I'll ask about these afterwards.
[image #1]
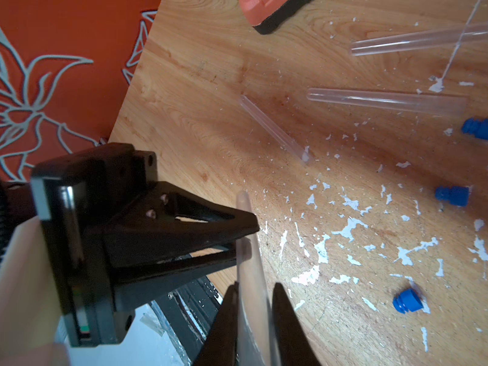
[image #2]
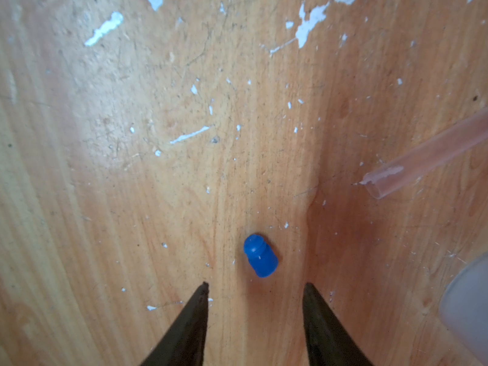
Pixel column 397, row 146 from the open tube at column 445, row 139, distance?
It's about 32 millimetres.

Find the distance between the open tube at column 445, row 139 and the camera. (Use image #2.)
Maybe 120 millimetres.

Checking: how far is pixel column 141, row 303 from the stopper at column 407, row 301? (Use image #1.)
Somewhere around 219 millimetres.

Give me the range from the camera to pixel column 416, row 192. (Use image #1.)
I'd estimate 191 millimetres.

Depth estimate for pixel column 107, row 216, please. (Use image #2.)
Roughly 119 millimetres.

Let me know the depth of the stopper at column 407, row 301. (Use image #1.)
181 millimetres, roughly.

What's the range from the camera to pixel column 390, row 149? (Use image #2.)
119 millimetres or so.

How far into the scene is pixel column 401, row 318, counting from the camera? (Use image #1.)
Approximately 191 millimetres.

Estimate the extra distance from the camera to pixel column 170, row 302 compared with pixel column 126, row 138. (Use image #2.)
Roughly 40 millimetres farther from the camera.

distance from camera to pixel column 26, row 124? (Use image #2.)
Pixel column 26, row 124 sits about 100 millimetres away.

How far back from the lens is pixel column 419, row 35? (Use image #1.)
Maybe 199 millimetres.

